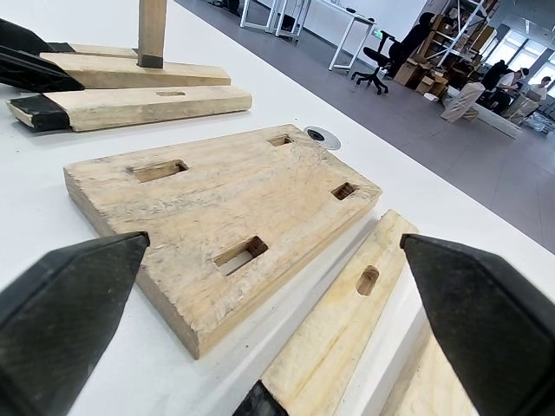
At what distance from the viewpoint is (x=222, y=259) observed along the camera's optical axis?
0.159m

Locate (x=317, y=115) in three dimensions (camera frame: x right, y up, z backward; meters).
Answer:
(0.069, 0.179, -0.438)

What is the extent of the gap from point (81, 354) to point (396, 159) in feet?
1.465

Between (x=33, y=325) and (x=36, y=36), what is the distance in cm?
35.4

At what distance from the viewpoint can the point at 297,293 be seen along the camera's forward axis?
0.179 m

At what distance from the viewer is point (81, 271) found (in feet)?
0.201

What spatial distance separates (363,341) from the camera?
149mm

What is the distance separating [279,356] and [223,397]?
0.032 metres

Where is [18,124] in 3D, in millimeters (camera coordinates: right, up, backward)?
(-201, 77, -202)

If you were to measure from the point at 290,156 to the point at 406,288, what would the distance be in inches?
6.32

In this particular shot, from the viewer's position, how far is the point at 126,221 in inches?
5.87

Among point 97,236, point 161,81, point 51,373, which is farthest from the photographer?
point 161,81

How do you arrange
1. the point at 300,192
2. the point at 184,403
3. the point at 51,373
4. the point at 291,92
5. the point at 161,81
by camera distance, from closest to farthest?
the point at 51,373, the point at 184,403, the point at 300,192, the point at 161,81, the point at 291,92

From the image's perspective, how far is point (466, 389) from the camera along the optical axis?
6.4 cm

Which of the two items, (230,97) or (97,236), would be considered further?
(230,97)

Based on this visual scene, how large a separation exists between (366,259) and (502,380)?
14.5cm

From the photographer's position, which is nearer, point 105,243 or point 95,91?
point 105,243

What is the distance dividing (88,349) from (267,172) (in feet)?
0.613

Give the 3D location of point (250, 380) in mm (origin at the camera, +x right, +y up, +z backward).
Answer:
(-13, -79, -133)

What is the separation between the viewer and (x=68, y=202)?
170 mm

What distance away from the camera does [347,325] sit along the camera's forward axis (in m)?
0.153

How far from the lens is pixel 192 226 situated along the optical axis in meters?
0.162

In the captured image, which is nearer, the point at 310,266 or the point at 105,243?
the point at 105,243
